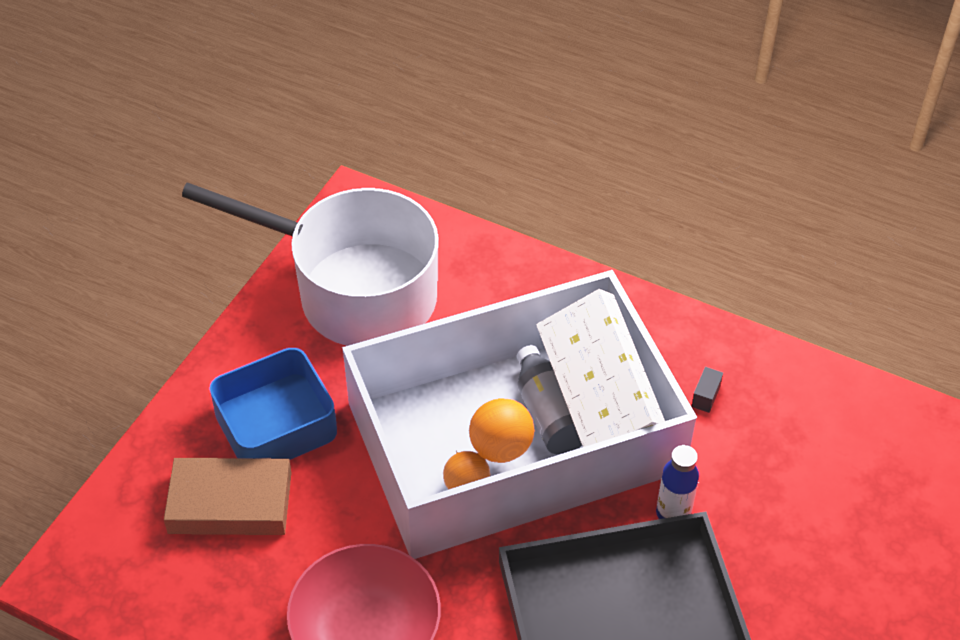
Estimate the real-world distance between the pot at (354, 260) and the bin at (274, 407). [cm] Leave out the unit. 28
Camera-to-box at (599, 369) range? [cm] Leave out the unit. 192
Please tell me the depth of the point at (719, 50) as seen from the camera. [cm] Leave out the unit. 349
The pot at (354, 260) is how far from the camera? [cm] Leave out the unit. 220
